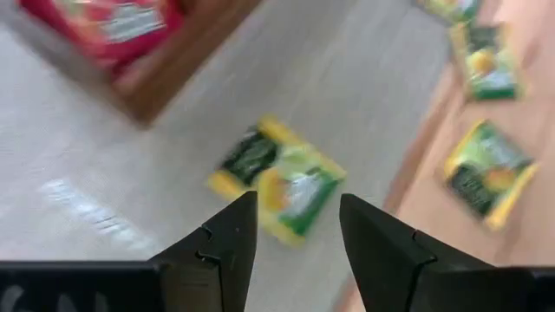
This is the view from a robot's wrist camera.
the yellow-green tea packet @ x=490, y=169 distance along gripper axis = 12.8 centimeters
side shift to align with the yellow-green tea packet @ x=490, y=169 = right 17.2 centimeters
